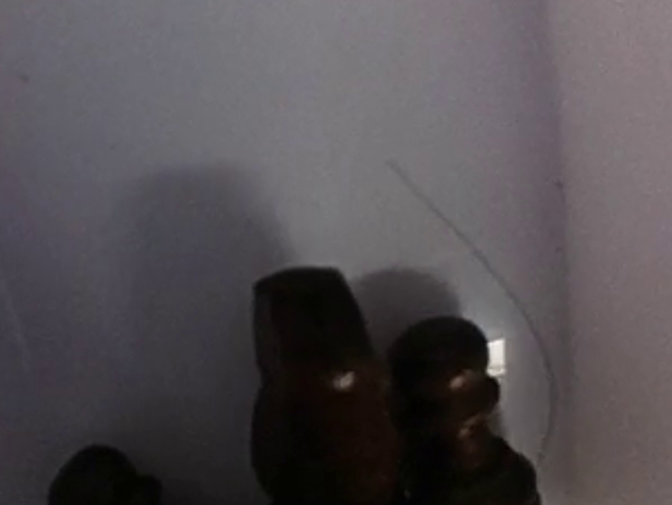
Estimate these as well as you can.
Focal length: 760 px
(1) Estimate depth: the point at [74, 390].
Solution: I'd estimate 3.3 inches.
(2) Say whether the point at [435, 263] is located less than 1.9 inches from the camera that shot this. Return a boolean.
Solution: False
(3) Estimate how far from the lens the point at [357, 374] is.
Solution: Depth: 2.8 inches.
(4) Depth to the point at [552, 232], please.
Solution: Approximately 3.3 inches.
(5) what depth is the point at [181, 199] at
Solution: Depth: 3.1 inches.
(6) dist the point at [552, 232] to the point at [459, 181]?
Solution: I get 0.5 inches.
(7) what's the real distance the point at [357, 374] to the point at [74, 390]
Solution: Just about 1.4 inches.
